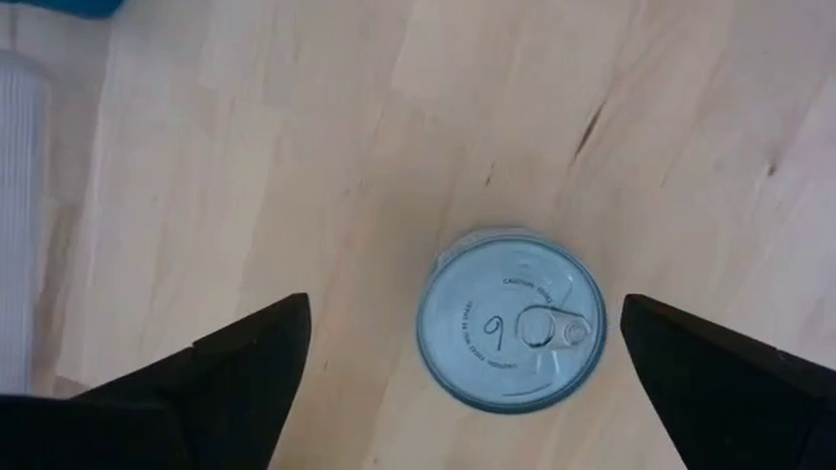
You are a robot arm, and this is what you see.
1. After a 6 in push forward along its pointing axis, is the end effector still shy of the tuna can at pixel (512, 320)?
no
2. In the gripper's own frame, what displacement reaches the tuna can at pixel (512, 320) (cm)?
Move the gripper 2.9 cm to the right, 4.2 cm down and 6.5 cm forward.
